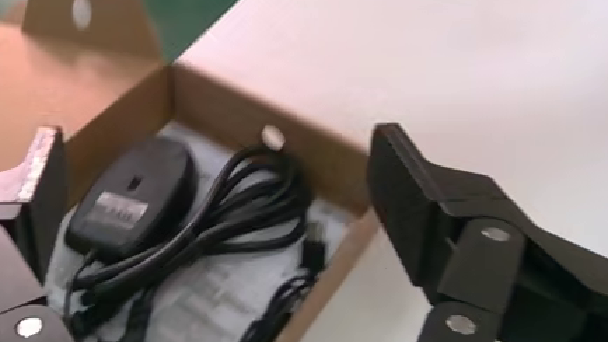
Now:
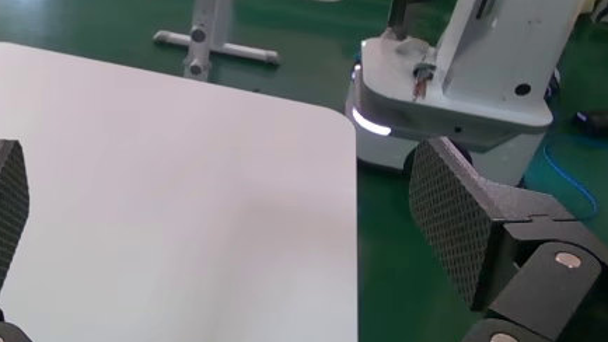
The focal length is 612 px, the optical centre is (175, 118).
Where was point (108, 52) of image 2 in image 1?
out of view
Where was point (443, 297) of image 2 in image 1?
out of view
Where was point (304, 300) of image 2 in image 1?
out of view
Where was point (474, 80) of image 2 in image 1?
out of view
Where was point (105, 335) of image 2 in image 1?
out of view
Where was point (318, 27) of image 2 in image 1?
out of view
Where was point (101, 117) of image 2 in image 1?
out of view
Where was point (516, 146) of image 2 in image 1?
out of view
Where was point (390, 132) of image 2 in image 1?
out of view
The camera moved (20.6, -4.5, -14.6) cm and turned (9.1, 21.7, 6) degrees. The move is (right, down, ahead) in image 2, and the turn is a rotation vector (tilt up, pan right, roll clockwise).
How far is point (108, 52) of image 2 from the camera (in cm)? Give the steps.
Same point in image 1: out of view, so can't triangulate
Depth ≈ 242.5 cm
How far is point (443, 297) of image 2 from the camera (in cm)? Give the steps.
Same point in image 1: out of view, so can't triangulate
Depth ≈ 164.5 cm
